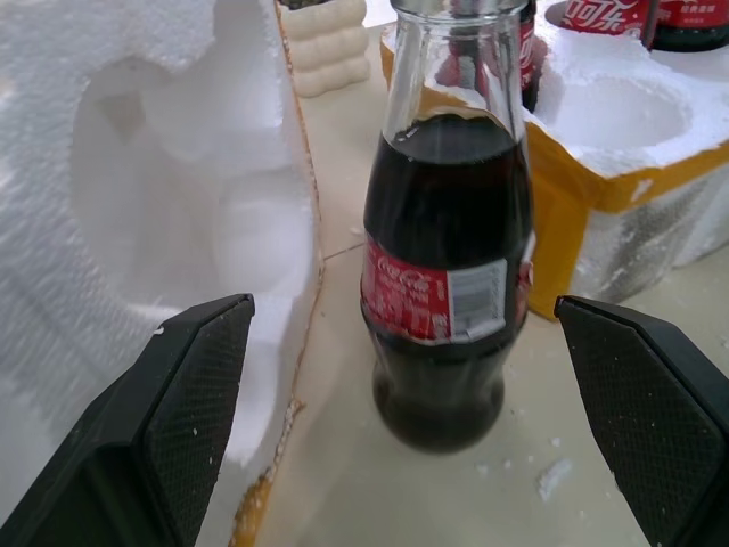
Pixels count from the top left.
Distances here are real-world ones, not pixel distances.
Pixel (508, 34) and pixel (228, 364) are 10.0 centimetres apart.
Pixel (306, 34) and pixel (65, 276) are 41.1 centimetres apart.
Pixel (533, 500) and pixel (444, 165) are 13.4 centimetres apart.
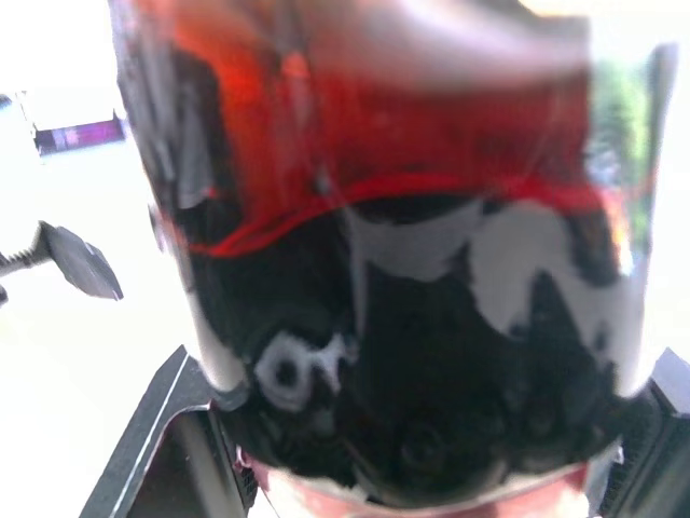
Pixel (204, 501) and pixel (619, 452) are 6.5 centimetres apart.
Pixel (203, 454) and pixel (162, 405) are 1.0 centimetres apart.
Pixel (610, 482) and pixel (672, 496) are 0.8 centimetres apart.
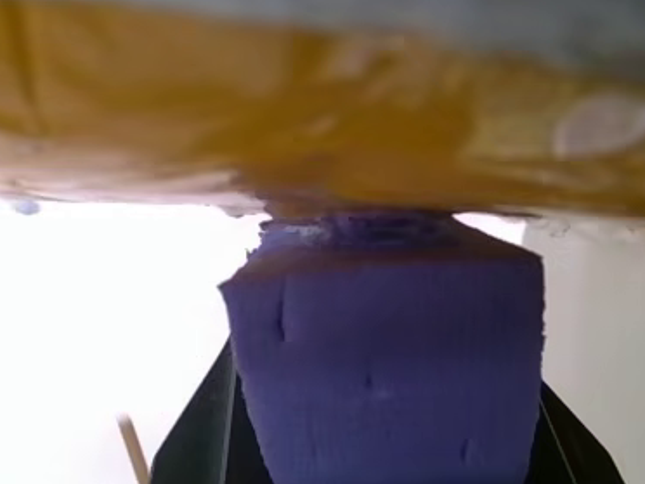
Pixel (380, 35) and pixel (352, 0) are 0.3 centimetres apart.
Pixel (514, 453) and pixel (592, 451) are 1.3 centimetres apart.
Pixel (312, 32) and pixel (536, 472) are 4.8 centimetres apart.
